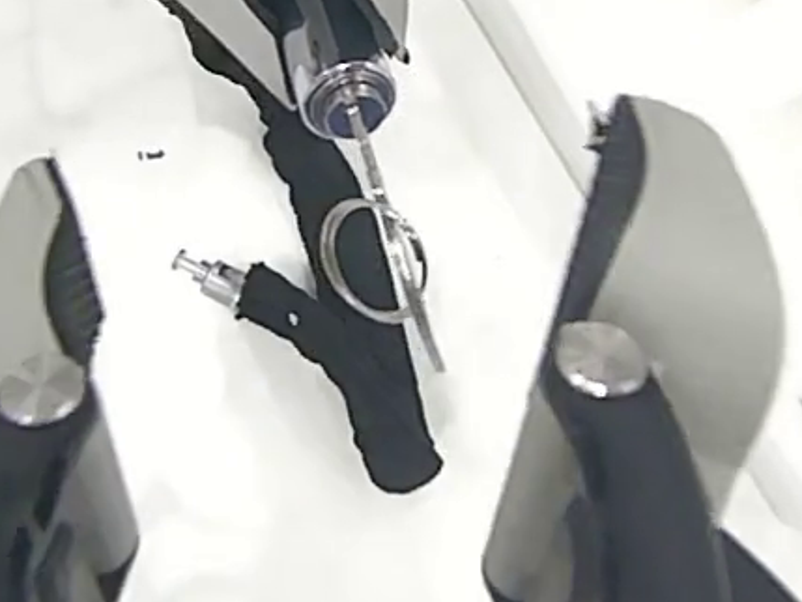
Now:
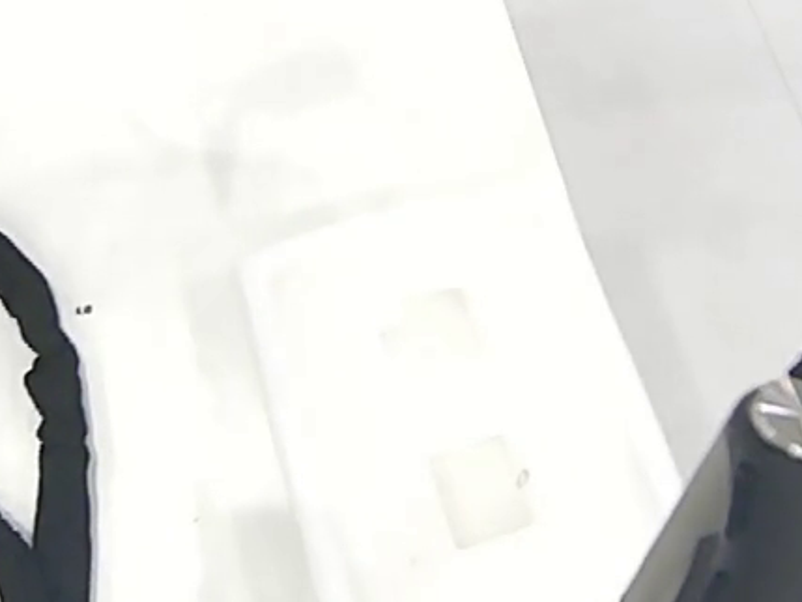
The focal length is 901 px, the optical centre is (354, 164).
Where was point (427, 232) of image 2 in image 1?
out of view
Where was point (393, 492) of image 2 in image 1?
hidden
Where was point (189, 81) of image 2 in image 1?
out of view
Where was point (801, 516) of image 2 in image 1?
on the gripper
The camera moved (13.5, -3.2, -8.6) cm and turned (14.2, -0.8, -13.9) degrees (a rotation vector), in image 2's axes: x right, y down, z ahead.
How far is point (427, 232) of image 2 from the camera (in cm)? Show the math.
Match in image 1: out of view, so can't triangulate
Depth by eye ~ 52.1 cm
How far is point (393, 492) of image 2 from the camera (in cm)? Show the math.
Match in image 1: hidden, so can't triangulate
Depth by eye ~ 46.7 cm
